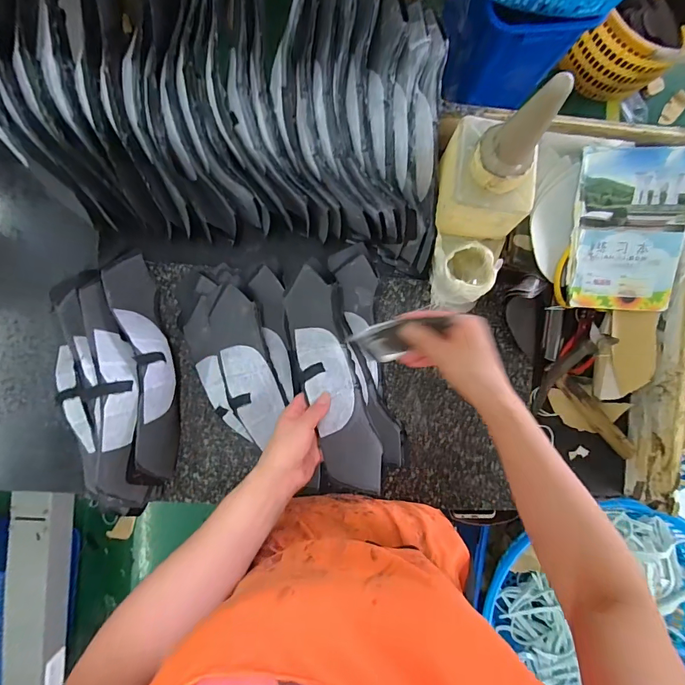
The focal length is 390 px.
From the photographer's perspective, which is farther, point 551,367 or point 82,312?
point 551,367

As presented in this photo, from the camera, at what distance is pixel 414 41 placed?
48.8cm

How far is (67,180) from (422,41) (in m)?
0.460

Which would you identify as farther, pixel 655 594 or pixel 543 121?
pixel 655 594

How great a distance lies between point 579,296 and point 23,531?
138.6 centimetres

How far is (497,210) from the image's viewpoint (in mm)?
501

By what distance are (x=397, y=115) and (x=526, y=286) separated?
0.278m

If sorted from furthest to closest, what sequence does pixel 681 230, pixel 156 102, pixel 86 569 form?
pixel 86 569
pixel 681 230
pixel 156 102

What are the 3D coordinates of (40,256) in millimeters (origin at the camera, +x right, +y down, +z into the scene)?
(-431, -121, 580)

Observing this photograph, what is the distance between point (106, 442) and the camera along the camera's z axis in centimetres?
47.7

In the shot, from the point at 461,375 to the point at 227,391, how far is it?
0.297 metres

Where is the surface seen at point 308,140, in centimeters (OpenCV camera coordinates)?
(-3.9, -23.9, 48.4)

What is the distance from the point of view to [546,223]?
0.546 m

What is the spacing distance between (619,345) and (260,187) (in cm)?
54.8

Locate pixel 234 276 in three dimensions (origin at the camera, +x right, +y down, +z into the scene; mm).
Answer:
(-150, -91, 559)

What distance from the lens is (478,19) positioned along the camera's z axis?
1063mm

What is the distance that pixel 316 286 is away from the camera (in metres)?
0.544

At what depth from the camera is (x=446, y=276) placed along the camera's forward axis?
54.4cm

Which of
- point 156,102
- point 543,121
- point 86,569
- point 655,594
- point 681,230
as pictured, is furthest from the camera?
point 86,569

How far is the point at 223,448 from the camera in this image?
567mm

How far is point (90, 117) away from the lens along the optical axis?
47.5 cm

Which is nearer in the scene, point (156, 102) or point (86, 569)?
point (156, 102)

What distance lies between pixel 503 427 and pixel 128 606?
37.5 centimetres
